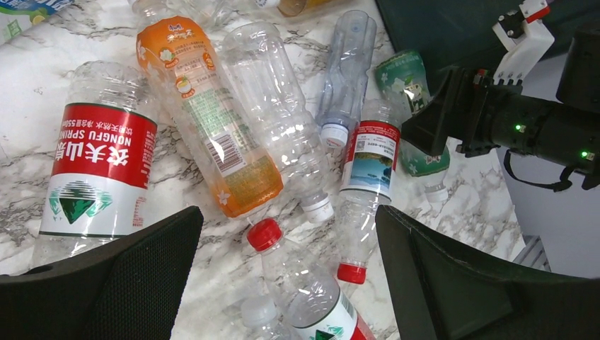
* **the spot at (80, 198) camera depth:** 200 millimetres.
* **camera-to-red-capped bottle seen at (304, 290) distance:** 304 millimetres.
* **spatial distance the spot at (327, 98) to the red-capped bottle seen at (304, 290):** 223 millimetres.
* **range to the spot at (459, 120):** 348 millimetres.
